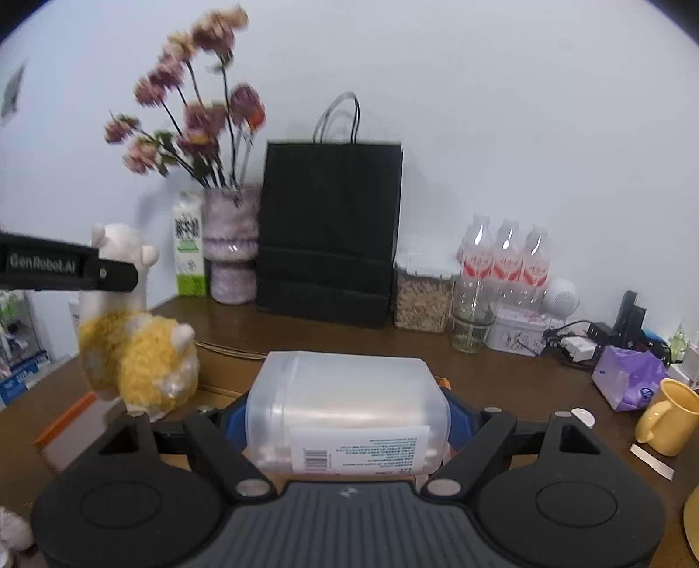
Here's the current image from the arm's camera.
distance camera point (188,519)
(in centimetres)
The camera sees point (188,519) at a depth of 4.3 centimetres.
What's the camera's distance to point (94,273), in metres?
From the viewpoint of this photo, point (94,273) is 0.112 metres away.
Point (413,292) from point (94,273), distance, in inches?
A string stretched from point (413,292) to point (94,273) would measure 19.9 inches.
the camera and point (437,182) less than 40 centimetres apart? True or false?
False
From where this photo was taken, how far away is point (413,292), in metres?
The z-distance from the camera to point (413,292) is 0.563 metres.
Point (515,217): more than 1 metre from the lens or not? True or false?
False
